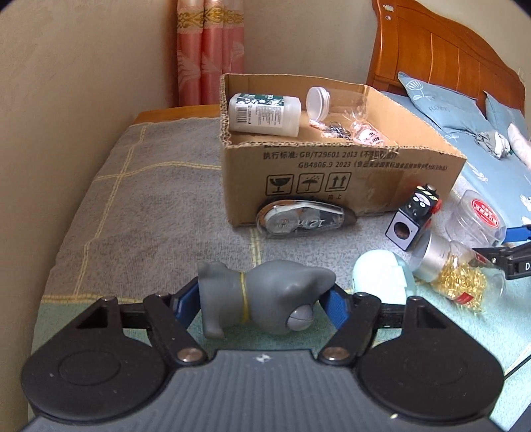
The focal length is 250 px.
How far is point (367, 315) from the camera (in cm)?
7.8
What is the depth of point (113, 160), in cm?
26.7
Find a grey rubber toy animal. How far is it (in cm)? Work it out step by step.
Pixel: (265, 302)
Edges: (199, 300), (320, 296)
Size in pixels = sqrt((320 - 199)^2 + (300 - 296)^2) = 121 px
Actual size: about 5.9 cm
Distance from the camera = focal length * actual size / size in pixels = 250 * 5.9 / 121 = 12.2 cm
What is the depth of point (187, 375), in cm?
5.1
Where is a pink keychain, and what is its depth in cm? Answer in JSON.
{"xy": [365, 135], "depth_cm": 26.5}
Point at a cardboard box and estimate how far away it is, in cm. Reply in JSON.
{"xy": [332, 173], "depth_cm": 17.9}
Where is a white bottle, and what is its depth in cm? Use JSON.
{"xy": [265, 115], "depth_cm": 26.0}
